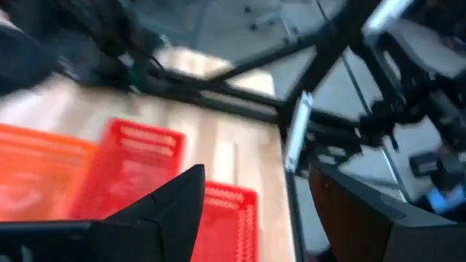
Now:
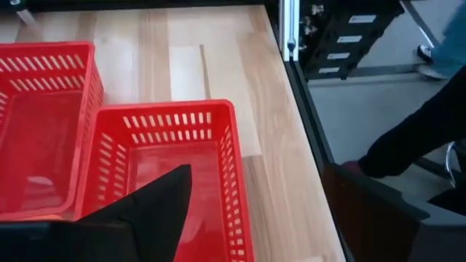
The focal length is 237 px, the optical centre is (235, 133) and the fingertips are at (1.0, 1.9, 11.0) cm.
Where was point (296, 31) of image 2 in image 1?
[297, 151]
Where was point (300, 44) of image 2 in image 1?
[296, 160]
